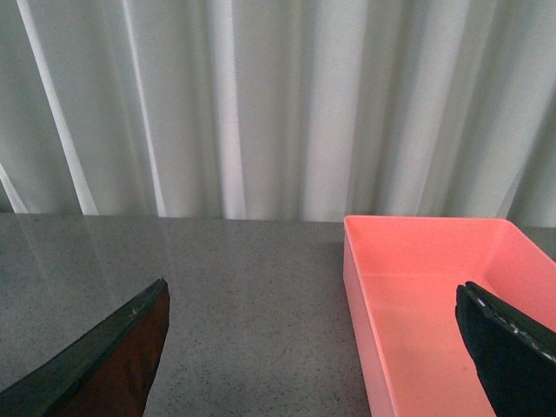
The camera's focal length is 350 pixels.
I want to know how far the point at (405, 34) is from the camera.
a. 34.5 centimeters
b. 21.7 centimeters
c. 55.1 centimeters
c
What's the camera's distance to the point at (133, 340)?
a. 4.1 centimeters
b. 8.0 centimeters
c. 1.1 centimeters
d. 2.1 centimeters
b
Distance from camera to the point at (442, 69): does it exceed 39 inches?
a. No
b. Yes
a
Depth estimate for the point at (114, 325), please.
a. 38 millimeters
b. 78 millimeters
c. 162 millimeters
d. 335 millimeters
b
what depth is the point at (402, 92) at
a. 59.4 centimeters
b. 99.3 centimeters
a
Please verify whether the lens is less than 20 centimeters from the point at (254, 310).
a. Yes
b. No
b
